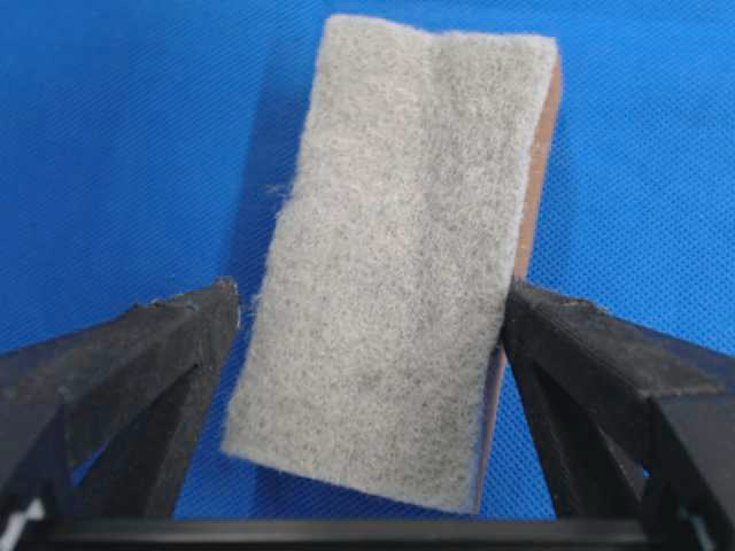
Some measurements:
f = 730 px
Query: Work out whether point (629,44) or the sponge near (401,253) is the more distant one. Reply in plain English.
Result: Looks like point (629,44).
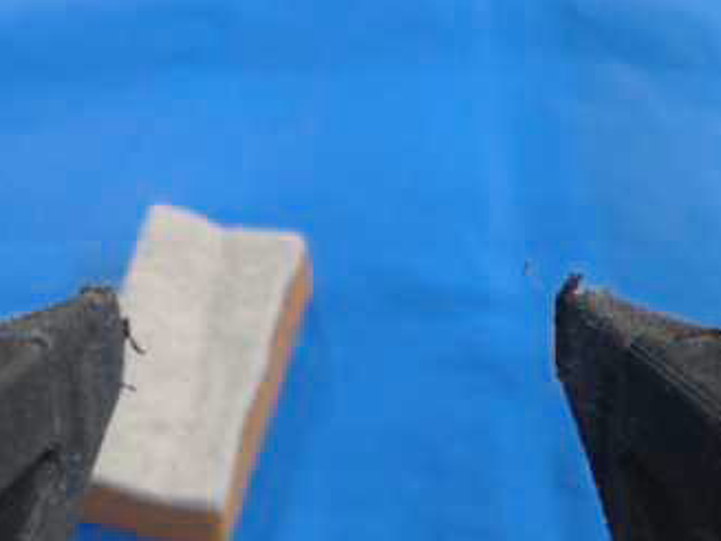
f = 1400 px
Query: Work out whether the sponge near (195,372) or point (142,140) is the more distant one. Reply in plain English.
Result: Looks like point (142,140).
